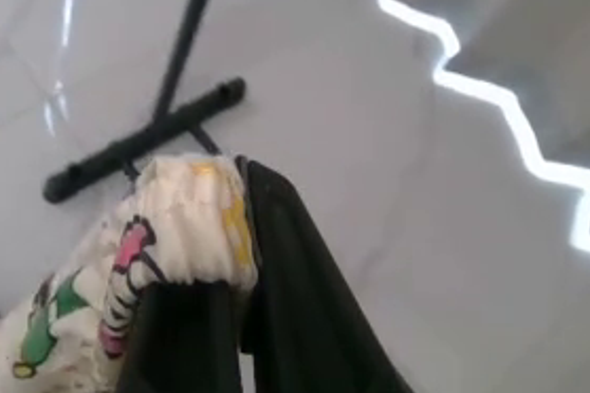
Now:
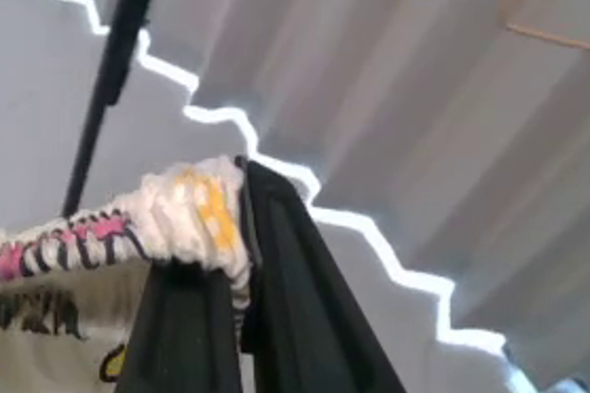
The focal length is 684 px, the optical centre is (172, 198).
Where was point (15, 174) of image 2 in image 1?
[115, 11]
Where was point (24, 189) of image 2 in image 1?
[123, 30]
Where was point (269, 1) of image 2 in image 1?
out of view
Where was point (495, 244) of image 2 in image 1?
out of view
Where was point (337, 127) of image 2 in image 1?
out of view
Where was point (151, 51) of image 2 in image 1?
out of view
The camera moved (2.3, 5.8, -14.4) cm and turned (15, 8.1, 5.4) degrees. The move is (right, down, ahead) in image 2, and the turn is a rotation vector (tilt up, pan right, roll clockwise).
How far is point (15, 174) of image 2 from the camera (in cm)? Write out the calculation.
Match in image 1: (115, 11)
Lens distortion: small
With the camera's turn undone = (115, 11) rotated by (-15, -8.1, -5.4) degrees = (10, 203)
Parallax in y = 203 − 174 = 29 px
Pixels from centre = 203 − 198 = 5 px
Depth = (focal length × move down − pixels from centre × move ahead) / parallax = (684 × 5.8 − 5 × (-14.4)) / 29 = (3967.2 − (-72)) / 29 = 4039.2 / 29 = 139.3 cm
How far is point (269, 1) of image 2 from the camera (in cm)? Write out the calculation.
Match in image 1: out of view, so can't triangulate
Depth by eye ≈ 141.2 cm
